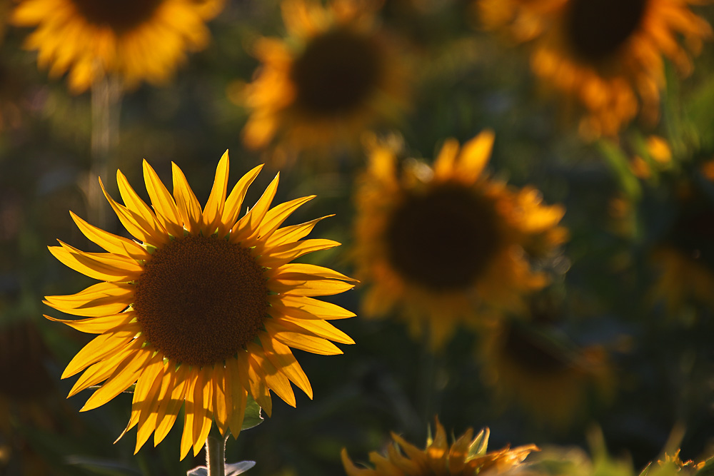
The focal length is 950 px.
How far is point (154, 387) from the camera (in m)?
0.548
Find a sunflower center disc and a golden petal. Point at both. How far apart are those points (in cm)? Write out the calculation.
Sunflower center disc: at (200, 299), depth ≈ 54.1 cm
Golden petal: at (216, 197), depth ≈ 53.6 cm
Gap across the image ≈ 5.9 cm
Depth gap = 54.1 − 53.6 = 0.5 cm
Total distance = √(gap across the image² + depth gap²) = √(5.9² + 0.5²) = 5.9 cm
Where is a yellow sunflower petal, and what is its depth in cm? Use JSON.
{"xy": [148, 399], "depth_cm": 54.6}
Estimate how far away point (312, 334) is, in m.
0.552
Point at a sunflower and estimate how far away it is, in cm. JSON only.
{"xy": [200, 306], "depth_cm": 54.1}
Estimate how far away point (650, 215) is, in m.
0.757
